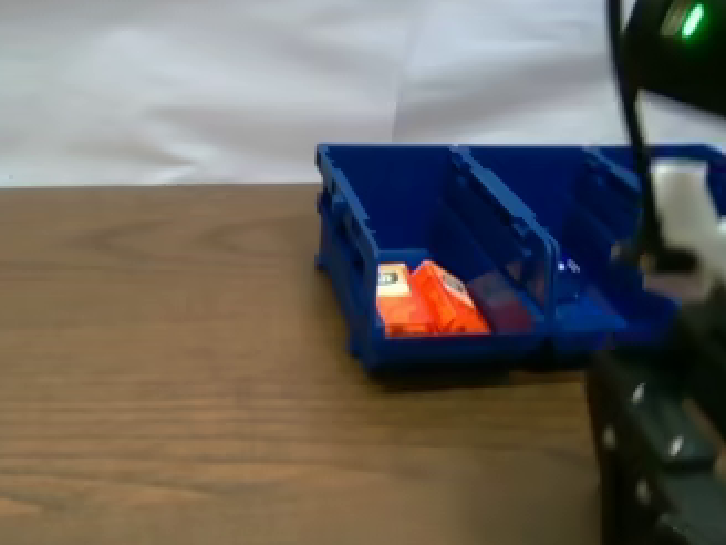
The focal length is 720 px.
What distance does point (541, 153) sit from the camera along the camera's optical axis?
52.9 centimetres

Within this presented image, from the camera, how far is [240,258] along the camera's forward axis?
20.01 inches

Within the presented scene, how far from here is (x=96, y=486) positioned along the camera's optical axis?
31.3 cm

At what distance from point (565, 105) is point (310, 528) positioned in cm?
47.0

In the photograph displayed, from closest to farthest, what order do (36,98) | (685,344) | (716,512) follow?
(716,512) < (685,344) < (36,98)

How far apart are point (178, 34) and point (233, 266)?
0.617 ft

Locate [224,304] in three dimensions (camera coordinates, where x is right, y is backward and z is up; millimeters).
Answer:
(-89, -454, -21)

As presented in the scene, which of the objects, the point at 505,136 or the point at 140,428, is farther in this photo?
the point at 505,136

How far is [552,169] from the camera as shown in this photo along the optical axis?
0.54 m

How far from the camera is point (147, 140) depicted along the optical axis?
57.2 centimetres

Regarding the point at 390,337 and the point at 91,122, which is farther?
the point at 91,122

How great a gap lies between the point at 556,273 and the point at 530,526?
0.13 m

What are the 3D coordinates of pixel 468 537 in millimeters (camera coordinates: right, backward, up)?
(45, -316, -115)

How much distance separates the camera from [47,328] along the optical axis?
1.348 ft

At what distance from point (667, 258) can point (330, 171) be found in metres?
0.22

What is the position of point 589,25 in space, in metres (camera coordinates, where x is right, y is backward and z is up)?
(0.183, -0.616, 0.202)

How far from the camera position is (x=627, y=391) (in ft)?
0.79

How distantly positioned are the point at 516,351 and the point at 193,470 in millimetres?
186

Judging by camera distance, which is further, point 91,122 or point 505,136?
point 505,136

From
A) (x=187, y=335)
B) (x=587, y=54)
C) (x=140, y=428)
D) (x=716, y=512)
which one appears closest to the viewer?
(x=716, y=512)

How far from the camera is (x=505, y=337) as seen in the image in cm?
39.7

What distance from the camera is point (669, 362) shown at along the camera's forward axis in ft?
0.81

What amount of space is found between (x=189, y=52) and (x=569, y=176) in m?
0.30
